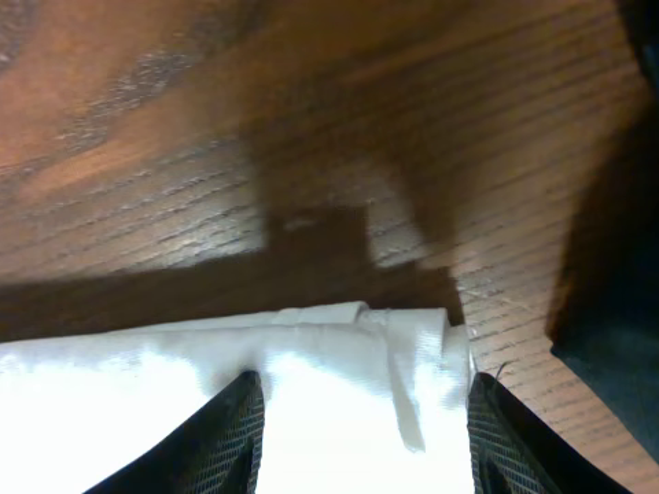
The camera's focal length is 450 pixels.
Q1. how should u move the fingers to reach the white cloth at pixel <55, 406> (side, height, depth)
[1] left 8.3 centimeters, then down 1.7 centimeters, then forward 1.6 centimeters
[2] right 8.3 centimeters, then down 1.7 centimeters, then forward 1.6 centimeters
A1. 1

